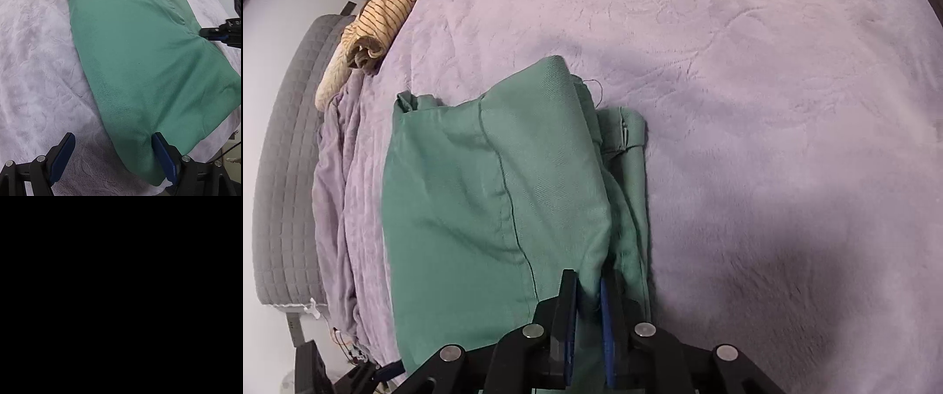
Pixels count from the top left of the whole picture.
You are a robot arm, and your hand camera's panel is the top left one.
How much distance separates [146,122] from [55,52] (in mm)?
142

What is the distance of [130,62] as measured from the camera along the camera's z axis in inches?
4.80

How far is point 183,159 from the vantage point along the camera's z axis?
0.070 m

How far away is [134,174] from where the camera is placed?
0.125 meters

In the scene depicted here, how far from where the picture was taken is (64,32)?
149 mm

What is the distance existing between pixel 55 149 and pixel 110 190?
90 mm

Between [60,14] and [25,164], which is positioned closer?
[25,164]

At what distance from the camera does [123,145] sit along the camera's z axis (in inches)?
4.44

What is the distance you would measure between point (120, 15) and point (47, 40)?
4.27 inches

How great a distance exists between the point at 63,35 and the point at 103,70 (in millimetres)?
98

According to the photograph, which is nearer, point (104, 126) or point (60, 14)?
point (104, 126)

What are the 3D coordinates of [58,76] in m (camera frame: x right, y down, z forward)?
(-0.073, -0.026, 0.129)

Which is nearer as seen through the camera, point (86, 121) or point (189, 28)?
point (86, 121)

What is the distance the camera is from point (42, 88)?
0.398 feet

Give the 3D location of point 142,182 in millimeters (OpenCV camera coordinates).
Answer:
(30, 109, 126)

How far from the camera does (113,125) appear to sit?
0.376 feet

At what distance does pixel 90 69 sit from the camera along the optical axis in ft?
0.397

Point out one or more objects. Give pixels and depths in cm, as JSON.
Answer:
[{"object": "green garment", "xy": [147, 62], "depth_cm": 12.6}, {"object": "bare purple blanket", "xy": [13, 65], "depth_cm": 11.6}]
